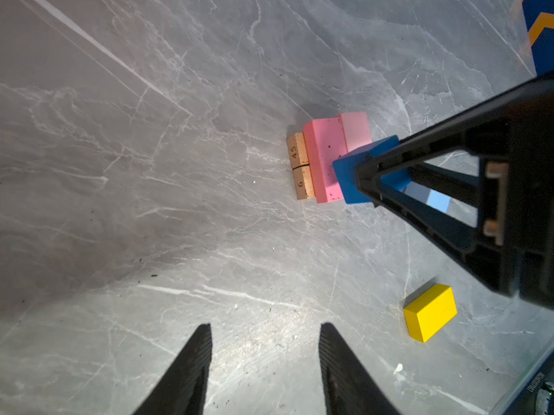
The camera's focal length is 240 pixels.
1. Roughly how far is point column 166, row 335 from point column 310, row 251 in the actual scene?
Approx. 12.3cm.
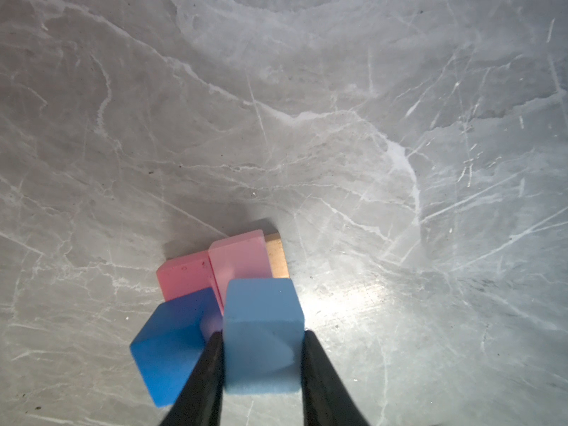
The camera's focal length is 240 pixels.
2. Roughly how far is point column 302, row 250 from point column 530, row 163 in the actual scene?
Approx. 15.0cm.
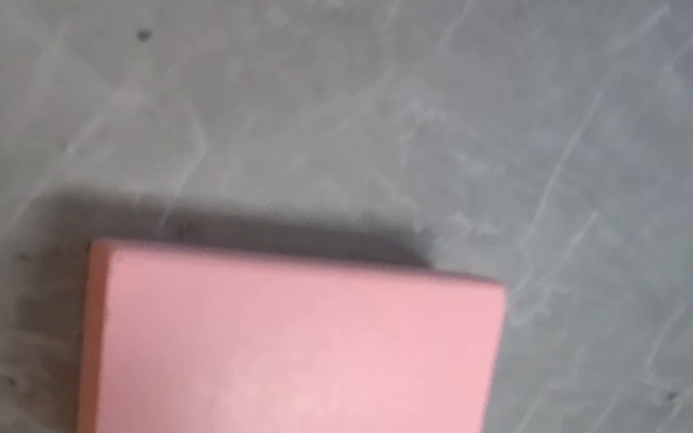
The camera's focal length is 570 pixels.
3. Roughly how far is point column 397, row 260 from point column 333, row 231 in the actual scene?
Approx. 1.3cm.
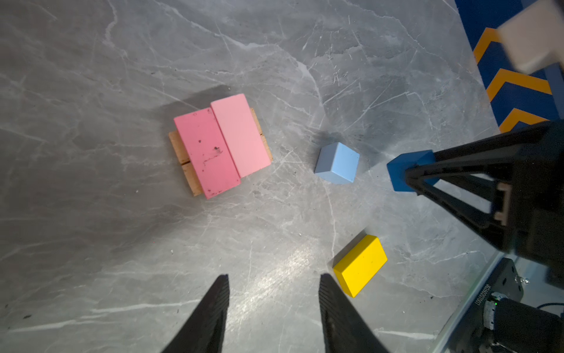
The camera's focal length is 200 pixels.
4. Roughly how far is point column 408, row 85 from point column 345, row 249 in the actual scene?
Approx. 24.2cm.
